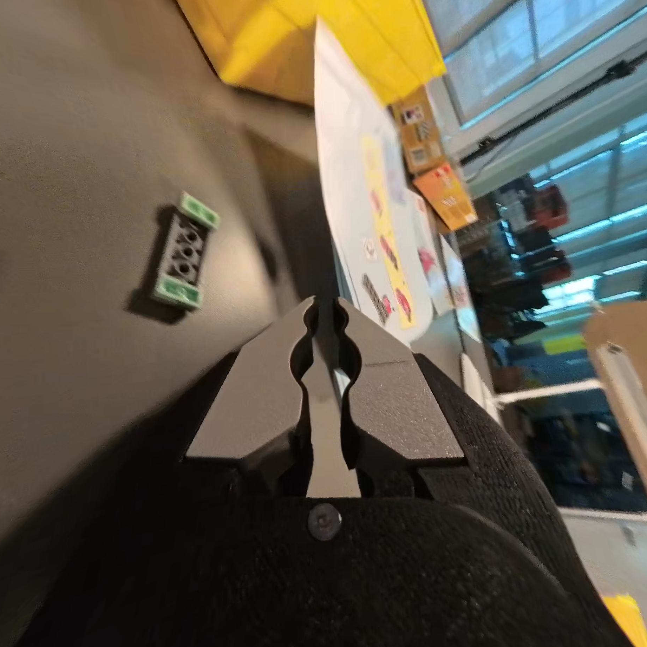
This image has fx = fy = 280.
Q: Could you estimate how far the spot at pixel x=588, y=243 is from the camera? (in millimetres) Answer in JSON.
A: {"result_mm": 4713}
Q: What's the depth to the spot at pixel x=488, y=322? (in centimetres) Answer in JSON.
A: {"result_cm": 405.4}
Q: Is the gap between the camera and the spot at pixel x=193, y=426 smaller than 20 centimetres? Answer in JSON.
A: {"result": true}
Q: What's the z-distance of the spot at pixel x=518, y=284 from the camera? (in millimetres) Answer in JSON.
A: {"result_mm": 3391}
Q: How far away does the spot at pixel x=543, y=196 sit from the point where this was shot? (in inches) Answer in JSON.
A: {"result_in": 133.9}
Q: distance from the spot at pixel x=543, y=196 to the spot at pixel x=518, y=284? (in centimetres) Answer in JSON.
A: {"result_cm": 110.9}
